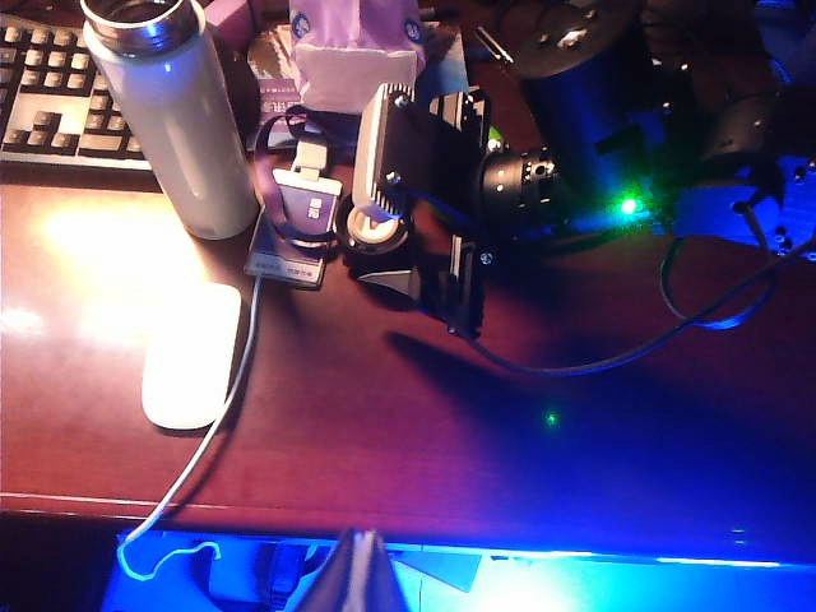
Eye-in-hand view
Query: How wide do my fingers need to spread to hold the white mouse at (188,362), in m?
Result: Just about 0.061 metres.
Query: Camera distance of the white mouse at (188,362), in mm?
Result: 417 millimetres or so.
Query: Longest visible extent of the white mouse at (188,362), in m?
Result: around 0.111 metres
